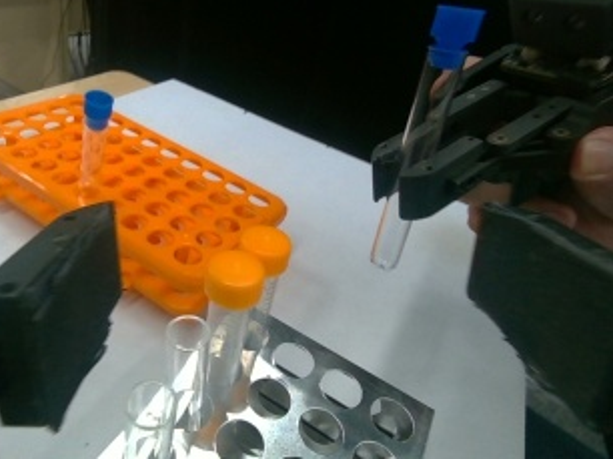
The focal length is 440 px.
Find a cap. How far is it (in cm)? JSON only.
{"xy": [233, 277], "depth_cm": 15.1}
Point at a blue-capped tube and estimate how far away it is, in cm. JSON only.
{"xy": [457, 21], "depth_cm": 15.2}
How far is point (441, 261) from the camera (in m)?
0.40
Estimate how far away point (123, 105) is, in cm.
53.7
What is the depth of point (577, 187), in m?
0.23
